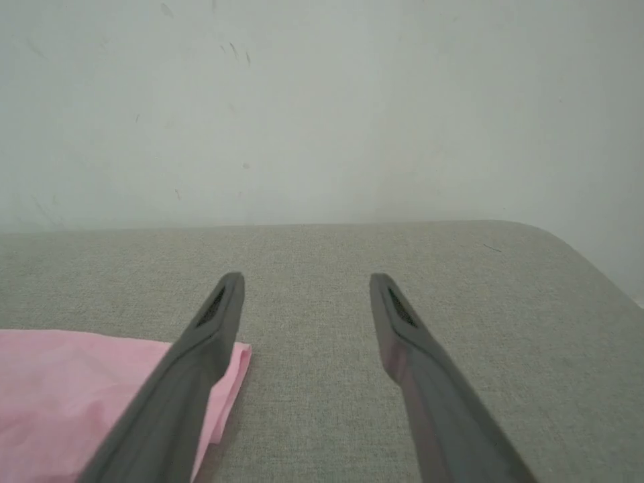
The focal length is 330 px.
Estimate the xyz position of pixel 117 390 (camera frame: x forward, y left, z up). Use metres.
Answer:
(0.206, 0.132, -0.097)

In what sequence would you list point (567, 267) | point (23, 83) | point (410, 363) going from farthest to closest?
point (23, 83)
point (567, 267)
point (410, 363)

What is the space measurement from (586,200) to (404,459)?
575mm

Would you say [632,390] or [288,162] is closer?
[632,390]

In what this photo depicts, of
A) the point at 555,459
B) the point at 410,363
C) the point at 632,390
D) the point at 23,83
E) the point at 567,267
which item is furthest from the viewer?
the point at 23,83

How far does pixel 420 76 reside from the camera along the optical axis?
17.87 inches

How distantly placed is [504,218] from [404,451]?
49.5cm

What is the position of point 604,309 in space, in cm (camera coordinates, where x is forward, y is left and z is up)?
(31.8, -26.9, -6.5)

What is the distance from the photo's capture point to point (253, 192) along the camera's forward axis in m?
0.56

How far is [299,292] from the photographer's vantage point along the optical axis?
1.046 ft

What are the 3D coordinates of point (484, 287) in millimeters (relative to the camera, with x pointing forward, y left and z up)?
(336, -161, -46)

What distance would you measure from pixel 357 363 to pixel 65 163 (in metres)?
0.57

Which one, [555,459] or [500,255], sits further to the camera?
[500,255]

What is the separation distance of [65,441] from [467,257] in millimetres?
385

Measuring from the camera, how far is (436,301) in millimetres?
315

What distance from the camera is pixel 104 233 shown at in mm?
437

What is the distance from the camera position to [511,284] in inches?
13.40

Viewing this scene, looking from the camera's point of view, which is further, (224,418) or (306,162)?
(306,162)

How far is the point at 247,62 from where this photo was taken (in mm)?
442

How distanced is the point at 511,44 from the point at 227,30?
370 mm

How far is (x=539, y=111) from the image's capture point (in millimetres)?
480

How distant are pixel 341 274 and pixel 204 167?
319 millimetres

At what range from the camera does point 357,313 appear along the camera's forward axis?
296 mm
